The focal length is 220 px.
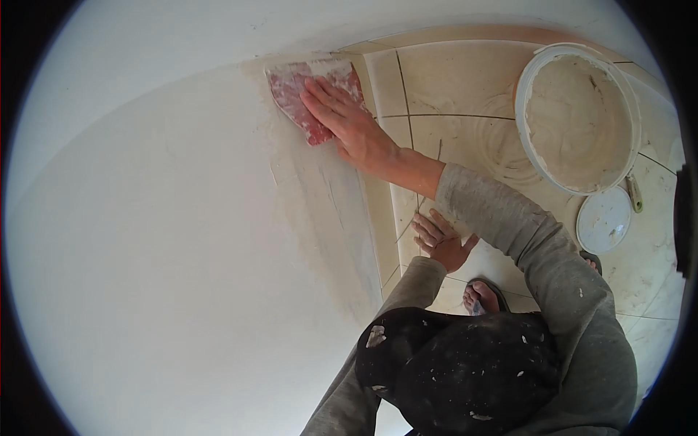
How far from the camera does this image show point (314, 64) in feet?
0.889

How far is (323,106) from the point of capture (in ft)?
0.881

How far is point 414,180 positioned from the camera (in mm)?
286

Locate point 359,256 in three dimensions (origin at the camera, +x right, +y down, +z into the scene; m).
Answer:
(0.023, 0.074, 0.464)

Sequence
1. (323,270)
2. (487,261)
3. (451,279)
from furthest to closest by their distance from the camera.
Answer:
(451,279), (487,261), (323,270)

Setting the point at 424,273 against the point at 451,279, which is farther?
the point at 451,279

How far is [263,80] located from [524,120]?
0.297m

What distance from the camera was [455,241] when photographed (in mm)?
446

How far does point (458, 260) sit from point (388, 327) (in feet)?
0.865

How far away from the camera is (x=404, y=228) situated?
0.541m

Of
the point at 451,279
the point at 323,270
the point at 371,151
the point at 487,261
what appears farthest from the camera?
the point at 451,279

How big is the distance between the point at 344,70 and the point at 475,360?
413 millimetres

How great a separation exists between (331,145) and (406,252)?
362mm

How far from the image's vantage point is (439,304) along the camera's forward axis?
61.2cm

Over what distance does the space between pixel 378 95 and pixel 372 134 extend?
17.8 centimetres

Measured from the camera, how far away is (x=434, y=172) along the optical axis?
27.4 cm

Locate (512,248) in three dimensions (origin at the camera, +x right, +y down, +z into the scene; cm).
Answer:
(21.2, 3.6, 23.1)

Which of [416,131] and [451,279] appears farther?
[451,279]

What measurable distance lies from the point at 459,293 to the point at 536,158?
468 mm

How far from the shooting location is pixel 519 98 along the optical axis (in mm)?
147

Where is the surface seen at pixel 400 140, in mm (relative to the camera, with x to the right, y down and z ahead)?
(103, -163, 421)

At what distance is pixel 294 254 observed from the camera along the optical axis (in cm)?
32.5
